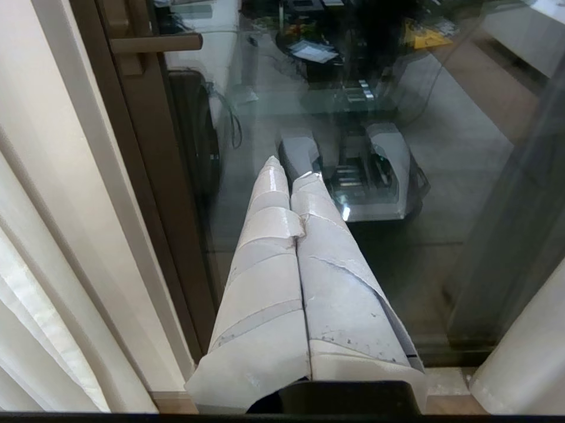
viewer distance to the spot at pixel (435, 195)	79.8 cm
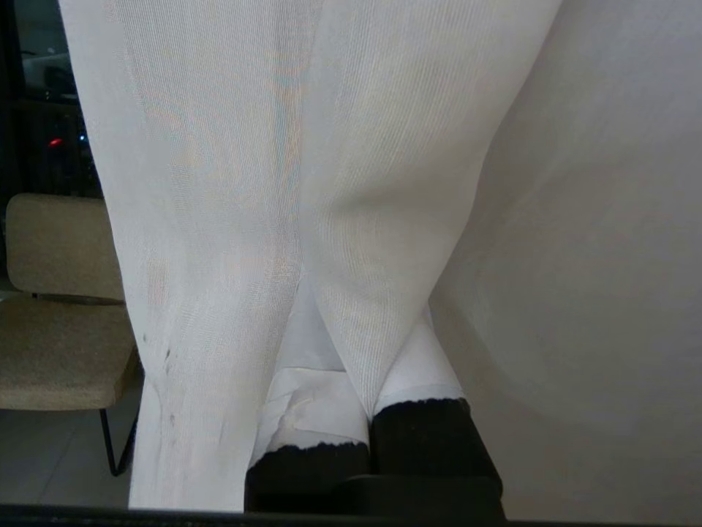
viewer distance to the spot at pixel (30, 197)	164.4 cm
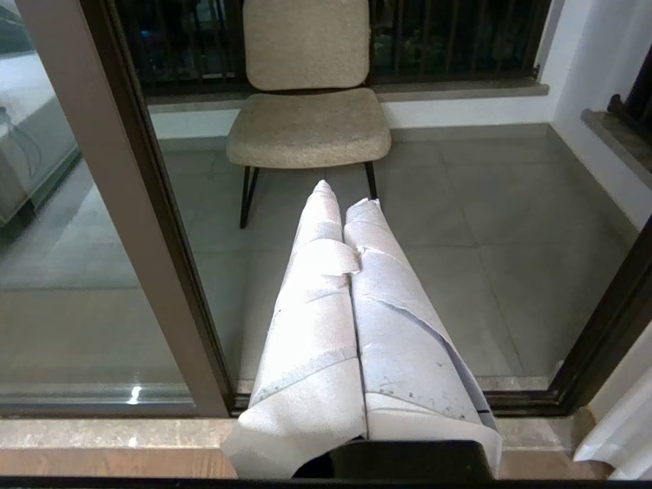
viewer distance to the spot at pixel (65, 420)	121.3 cm
